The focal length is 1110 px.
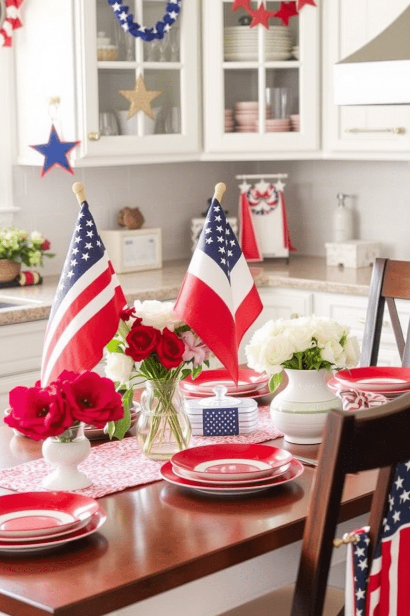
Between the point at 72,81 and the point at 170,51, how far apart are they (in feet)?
1.52

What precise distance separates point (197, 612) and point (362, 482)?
1.44 ft

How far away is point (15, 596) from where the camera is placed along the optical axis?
151cm

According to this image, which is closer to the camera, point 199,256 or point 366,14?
point 199,256

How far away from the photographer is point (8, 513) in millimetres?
1771

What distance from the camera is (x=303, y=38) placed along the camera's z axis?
4.19m

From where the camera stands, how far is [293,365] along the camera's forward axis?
228cm

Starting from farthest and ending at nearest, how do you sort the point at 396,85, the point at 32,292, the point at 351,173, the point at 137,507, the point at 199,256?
the point at 351,173 > the point at 32,292 > the point at 396,85 > the point at 199,256 > the point at 137,507

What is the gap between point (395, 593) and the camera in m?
1.65

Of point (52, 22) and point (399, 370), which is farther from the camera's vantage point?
point (52, 22)

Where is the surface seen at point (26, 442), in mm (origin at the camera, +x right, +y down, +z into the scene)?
(-373, 280, 2319)

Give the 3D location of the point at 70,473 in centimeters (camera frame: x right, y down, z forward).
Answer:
(-24, 29, 198)

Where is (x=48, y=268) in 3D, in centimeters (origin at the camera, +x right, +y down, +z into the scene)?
(-60, -15, 429)

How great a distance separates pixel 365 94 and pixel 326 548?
58.2 inches

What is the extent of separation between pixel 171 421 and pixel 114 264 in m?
2.08

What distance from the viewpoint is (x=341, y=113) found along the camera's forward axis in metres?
4.15

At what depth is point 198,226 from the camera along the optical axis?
15.0ft

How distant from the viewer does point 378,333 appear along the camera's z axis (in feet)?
9.76

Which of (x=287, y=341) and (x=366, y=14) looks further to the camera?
(x=366, y=14)

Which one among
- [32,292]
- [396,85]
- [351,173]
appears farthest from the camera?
[351,173]

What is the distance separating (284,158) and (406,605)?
9.22 feet

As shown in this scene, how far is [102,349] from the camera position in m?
2.11

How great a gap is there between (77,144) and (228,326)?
73.6 inches
